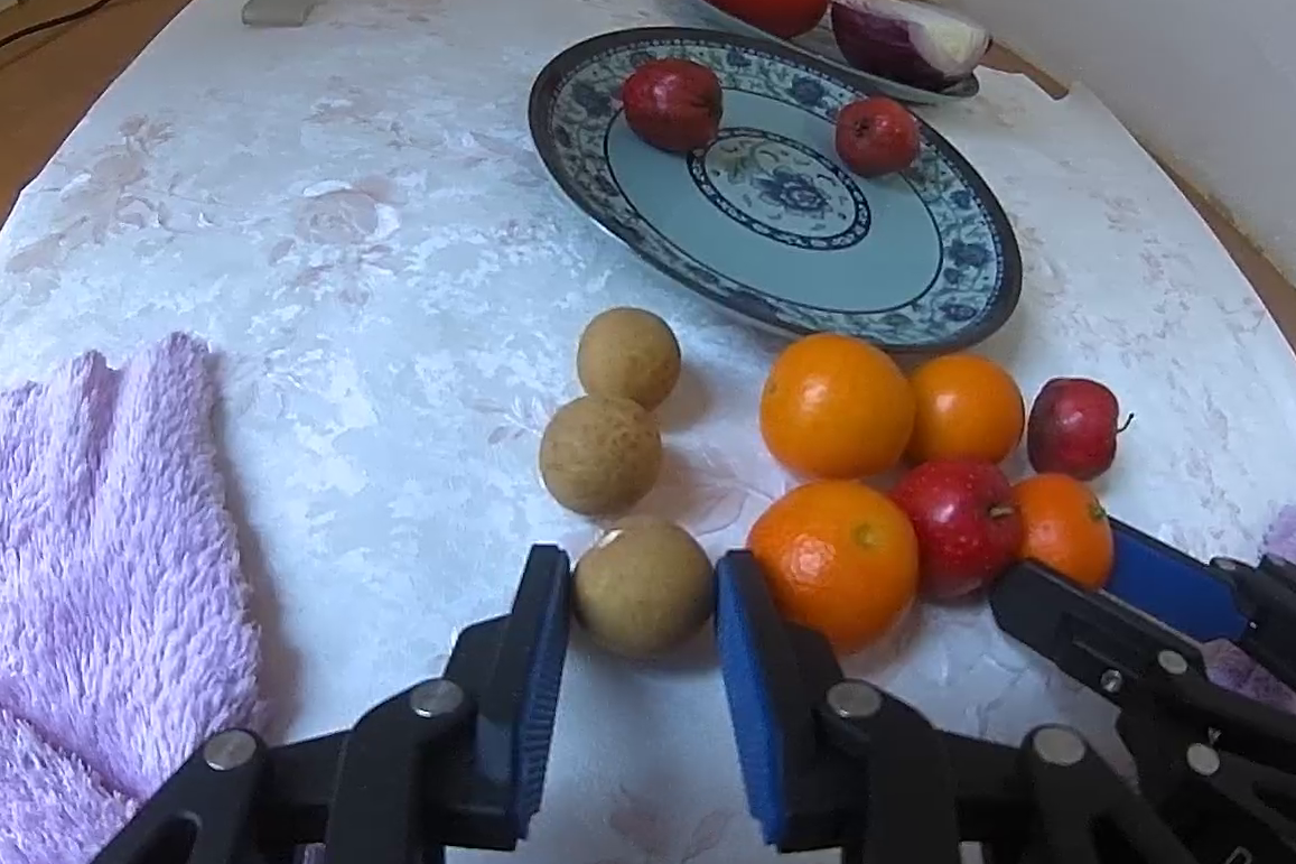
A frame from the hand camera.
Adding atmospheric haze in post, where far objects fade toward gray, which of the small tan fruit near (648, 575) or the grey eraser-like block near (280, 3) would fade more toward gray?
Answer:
The grey eraser-like block
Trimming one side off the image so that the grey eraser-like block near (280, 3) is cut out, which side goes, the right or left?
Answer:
Left
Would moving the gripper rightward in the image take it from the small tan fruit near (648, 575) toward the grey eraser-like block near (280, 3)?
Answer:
No
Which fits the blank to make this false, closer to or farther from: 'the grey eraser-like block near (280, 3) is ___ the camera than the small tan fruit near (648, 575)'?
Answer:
Closer to
